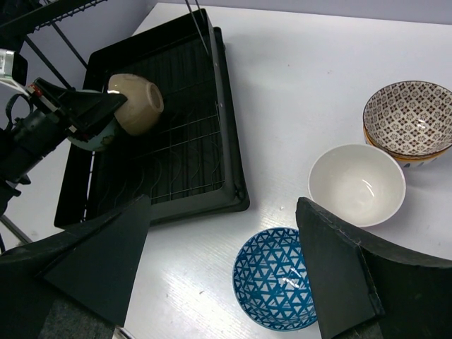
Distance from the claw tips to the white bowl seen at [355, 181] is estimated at 31.3 centimetres.
